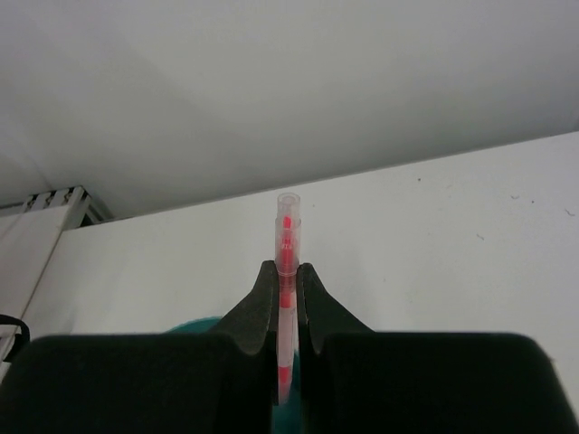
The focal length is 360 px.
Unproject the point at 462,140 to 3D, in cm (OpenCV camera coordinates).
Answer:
(25.2, -12.2, 53.5)

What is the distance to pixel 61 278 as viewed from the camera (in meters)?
0.420

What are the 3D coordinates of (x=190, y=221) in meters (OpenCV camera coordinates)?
(-0.134, 0.001, 0.450)

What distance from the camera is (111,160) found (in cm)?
52.0

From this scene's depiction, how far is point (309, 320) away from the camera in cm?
8.5

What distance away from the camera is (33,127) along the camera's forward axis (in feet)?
1.555

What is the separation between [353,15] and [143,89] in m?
0.271

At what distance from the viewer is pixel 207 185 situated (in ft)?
1.855

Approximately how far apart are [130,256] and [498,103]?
0.531 meters

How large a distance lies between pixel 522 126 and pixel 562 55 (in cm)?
10.2

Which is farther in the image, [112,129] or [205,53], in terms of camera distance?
[112,129]

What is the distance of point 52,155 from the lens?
50.7 centimetres

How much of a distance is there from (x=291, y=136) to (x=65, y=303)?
1.152ft

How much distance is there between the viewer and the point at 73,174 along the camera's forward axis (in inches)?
21.00

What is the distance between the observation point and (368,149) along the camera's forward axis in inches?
21.14

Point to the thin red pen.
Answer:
(287, 237)

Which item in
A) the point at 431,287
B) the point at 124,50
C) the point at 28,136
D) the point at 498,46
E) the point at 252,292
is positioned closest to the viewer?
the point at 252,292

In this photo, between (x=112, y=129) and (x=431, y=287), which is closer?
(x=431, y=287)
